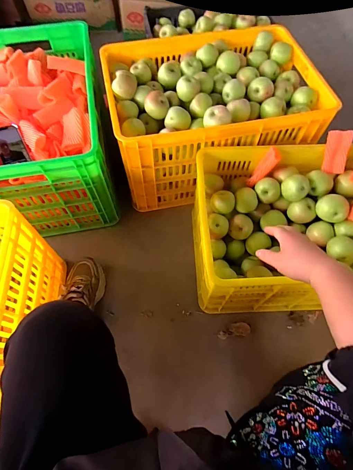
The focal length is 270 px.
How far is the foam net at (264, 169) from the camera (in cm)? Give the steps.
Edges: (277, 150), (250, 187)
Physical size: about 12.5 cm
Apparent size = sqrt((277 - 250)^2 + (187 - 150)^2) = 46 px
Depth = focal length * physical size / apparent size = 270 * 12.5 / 46 = 73.4 cm
